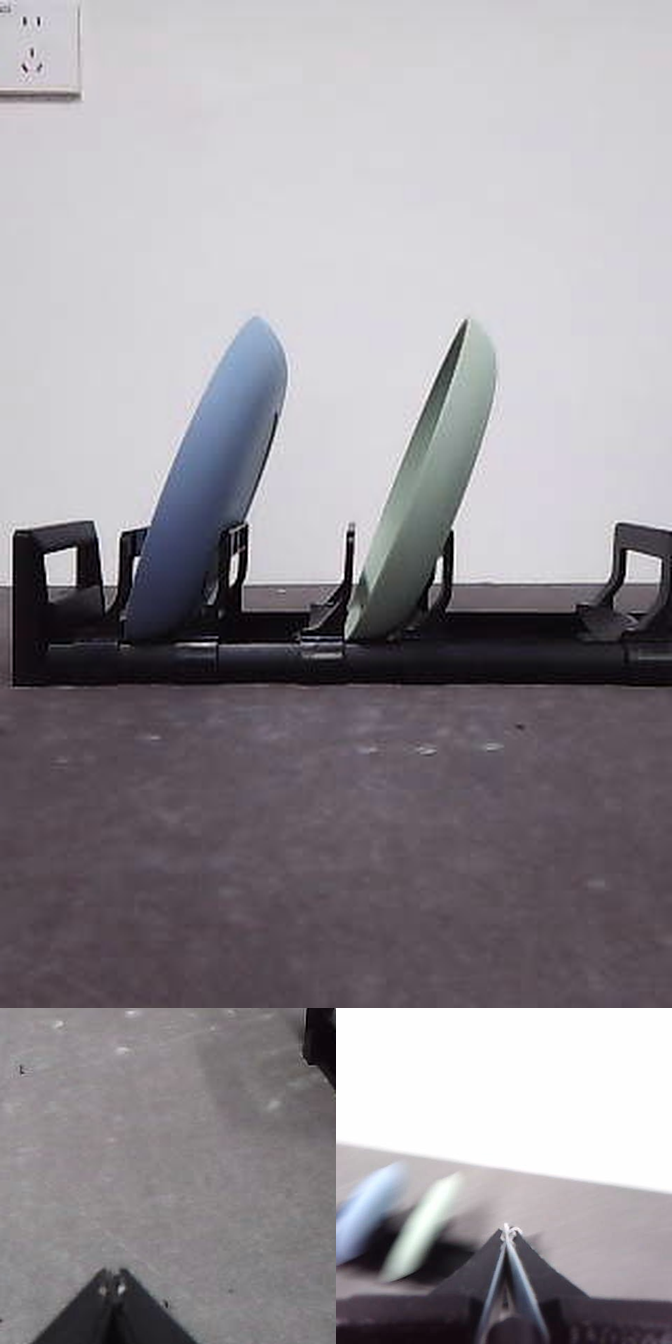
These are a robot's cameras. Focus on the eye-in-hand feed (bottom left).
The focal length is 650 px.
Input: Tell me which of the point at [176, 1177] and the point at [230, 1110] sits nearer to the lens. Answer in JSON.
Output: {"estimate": "point at [176, 1177]"}
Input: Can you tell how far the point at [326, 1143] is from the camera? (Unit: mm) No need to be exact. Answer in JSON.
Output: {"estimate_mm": 363}
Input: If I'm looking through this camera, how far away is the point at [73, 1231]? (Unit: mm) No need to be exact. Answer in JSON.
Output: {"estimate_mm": 314}
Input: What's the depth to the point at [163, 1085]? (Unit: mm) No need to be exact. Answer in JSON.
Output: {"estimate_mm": 429}
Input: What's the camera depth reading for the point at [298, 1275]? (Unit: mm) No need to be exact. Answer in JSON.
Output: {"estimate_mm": 283}
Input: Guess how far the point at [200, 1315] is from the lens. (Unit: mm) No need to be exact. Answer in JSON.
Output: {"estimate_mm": 268}
